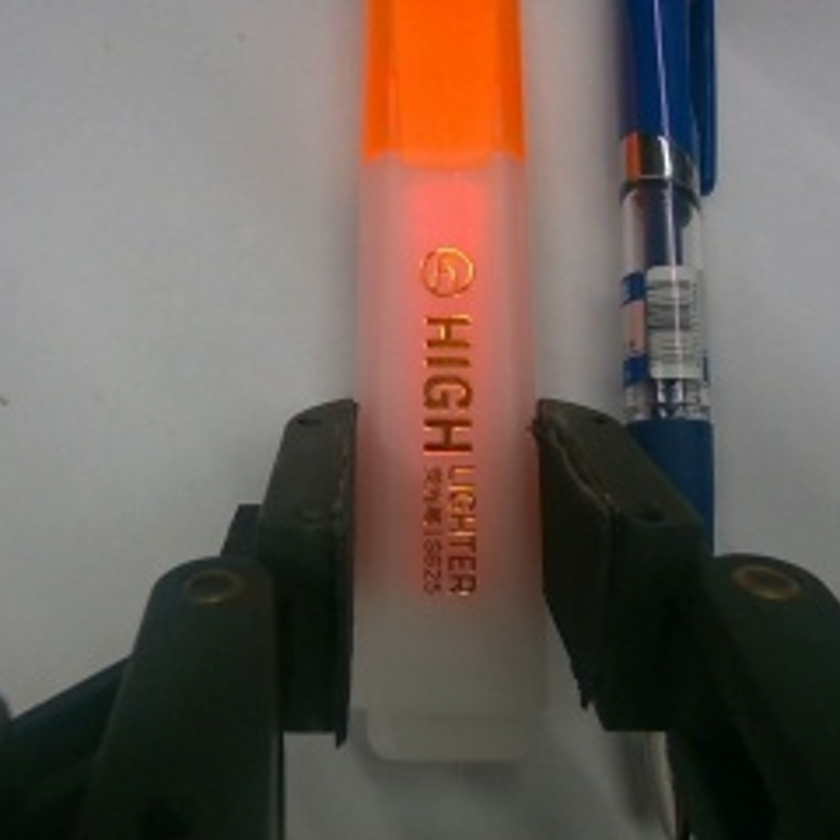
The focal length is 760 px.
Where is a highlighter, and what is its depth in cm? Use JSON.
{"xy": [449, 621], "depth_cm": 8.3}
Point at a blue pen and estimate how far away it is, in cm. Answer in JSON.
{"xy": [666, 57], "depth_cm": 11.3}
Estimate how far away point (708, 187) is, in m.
0.12
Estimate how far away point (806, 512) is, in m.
0.11
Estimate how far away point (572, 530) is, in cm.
7.7
